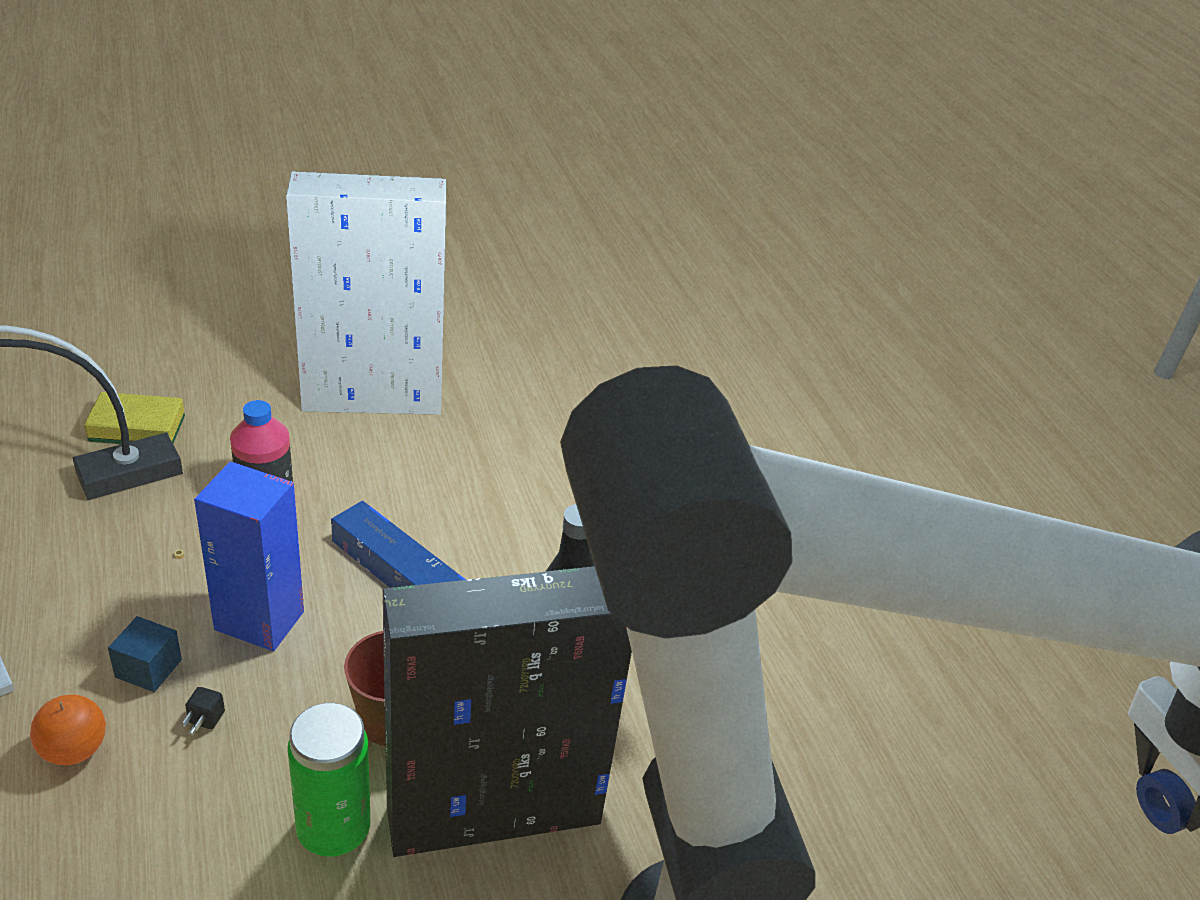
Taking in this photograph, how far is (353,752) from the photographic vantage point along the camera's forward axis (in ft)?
3.31

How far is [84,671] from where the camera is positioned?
1.22m

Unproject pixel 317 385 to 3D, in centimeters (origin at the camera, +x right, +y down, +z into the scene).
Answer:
(-35.8, -8.2, 153.6)

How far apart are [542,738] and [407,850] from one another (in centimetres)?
18.1

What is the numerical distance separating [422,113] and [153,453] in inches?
41.67

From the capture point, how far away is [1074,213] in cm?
221.5

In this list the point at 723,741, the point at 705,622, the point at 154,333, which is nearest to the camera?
the point at 705,622

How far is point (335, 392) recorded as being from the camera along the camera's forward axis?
154.5 centimetres

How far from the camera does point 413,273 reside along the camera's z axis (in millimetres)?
1442

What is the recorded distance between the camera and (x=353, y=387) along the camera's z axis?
1.54 meters

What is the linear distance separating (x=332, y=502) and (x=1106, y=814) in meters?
0.91

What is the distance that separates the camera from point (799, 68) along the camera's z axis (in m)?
2.61

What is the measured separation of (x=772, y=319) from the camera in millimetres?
1840

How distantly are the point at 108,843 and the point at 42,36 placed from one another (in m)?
1.83

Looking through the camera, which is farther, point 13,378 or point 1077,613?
point 13,378

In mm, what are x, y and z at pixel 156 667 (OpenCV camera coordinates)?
(-437, 214, 1193)

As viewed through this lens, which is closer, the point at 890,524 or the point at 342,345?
the point at 890,524
